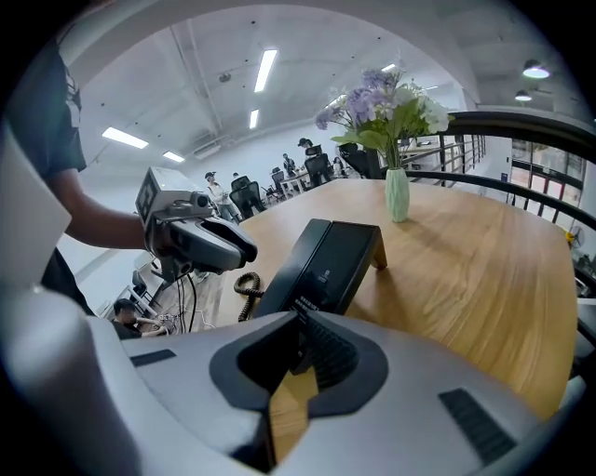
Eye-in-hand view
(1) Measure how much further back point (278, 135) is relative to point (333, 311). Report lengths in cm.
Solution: 406.6 centimetres
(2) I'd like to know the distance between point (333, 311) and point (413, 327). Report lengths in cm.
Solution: 10.6 centimetres
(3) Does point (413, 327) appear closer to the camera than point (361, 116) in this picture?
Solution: yes
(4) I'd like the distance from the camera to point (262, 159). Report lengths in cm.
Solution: 432.8 centimetres
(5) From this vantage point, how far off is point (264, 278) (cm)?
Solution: 31.5 centimetres
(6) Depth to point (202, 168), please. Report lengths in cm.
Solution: 387.5 centimetres
